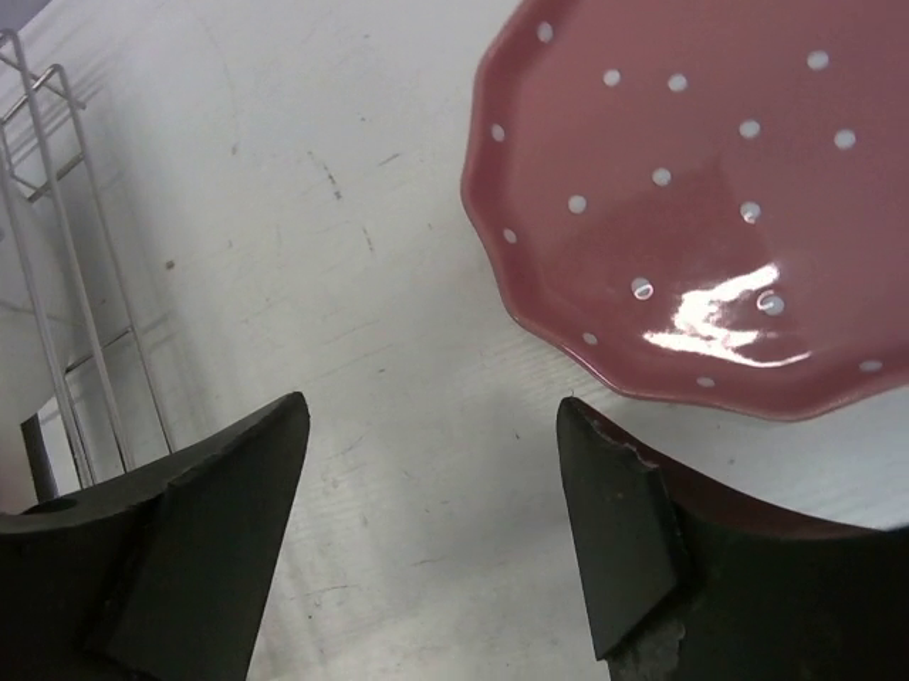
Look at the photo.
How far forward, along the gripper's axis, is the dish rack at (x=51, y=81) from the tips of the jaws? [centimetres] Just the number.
27.8
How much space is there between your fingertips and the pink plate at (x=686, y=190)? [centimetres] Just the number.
12.9
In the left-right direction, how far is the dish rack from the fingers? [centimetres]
left: 25.8
